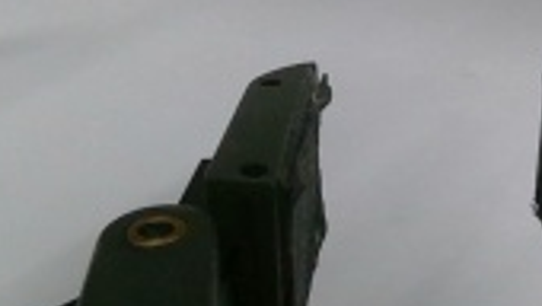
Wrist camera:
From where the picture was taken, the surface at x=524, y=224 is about fifteen centimetres away.
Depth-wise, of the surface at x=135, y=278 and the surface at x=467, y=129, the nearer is the surface at x=135, y=278.
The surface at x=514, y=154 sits sixteen centimetres from the camera.
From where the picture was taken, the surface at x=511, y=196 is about sixteen centimetres away.
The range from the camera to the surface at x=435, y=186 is sixteen centimetres.
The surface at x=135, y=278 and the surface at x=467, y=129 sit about twelve centimetres from each other.
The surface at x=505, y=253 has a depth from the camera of fifteen centimetres.
